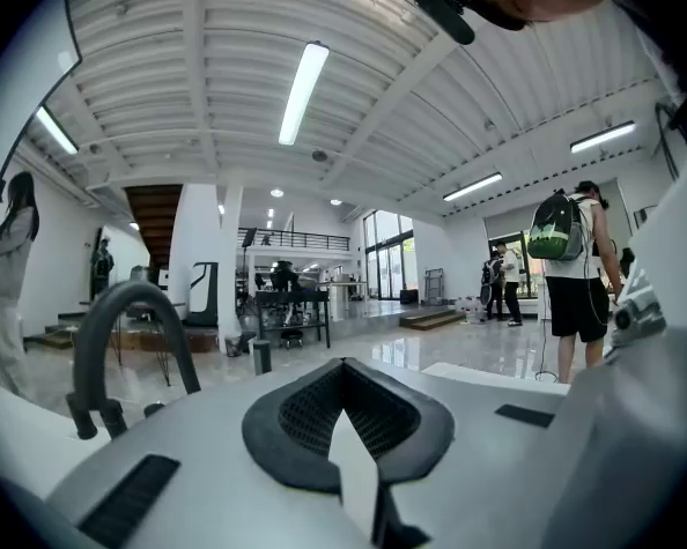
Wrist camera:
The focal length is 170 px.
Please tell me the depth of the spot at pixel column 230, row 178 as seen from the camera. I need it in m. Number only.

2.383

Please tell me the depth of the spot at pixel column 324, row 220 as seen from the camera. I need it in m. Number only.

5.217

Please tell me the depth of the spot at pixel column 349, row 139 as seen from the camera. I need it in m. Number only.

2.087

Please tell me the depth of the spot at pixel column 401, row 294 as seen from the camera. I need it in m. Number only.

5.519

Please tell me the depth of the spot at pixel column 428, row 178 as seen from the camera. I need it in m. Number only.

3.028

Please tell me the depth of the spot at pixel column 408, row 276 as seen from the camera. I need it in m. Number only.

5.379

